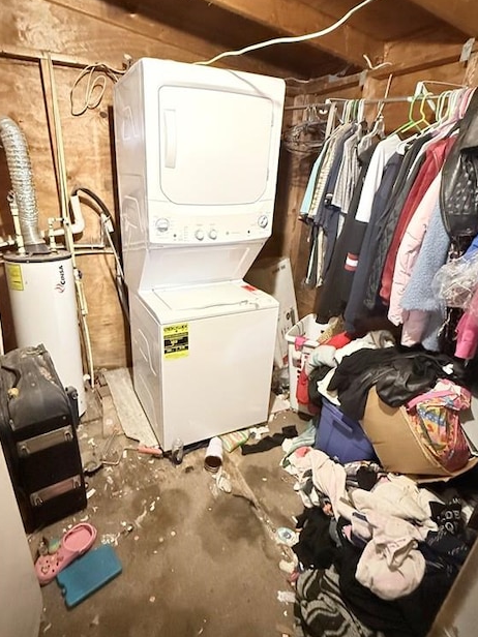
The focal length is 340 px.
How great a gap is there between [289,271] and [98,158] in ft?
5.10

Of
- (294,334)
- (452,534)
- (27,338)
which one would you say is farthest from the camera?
(294,334)

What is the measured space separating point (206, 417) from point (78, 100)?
1902mm

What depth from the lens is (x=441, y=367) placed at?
1.50 metres

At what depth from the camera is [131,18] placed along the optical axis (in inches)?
70.3

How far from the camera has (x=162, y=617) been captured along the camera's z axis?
117 cm

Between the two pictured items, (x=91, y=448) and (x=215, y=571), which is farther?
(x=91, y=448)

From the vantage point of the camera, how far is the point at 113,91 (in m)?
1.81

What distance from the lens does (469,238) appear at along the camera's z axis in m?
1.29

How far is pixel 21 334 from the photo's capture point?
67.1 inches

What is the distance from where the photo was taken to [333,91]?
226 cm

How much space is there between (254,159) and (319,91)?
1126 mm

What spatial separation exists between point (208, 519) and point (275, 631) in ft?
1.52

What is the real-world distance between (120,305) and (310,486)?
64.4 inches

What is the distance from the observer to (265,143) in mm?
1633

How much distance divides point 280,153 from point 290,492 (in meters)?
2.26

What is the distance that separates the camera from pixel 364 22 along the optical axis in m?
1.80

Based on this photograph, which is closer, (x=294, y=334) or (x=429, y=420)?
(x=429, y=420)

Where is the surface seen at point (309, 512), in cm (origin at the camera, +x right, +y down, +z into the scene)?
(30, 85, 152)

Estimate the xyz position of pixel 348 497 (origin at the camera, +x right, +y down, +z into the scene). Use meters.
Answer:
(0.44, 0.75, 1.46)

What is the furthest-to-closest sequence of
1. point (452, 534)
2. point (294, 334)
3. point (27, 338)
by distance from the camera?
point (294, 334)
point (27, 338)
point (452, 534)

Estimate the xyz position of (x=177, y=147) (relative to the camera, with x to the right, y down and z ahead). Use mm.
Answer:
(-273, -734, 1424)

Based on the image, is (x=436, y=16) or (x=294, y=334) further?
(x=294, y=334)
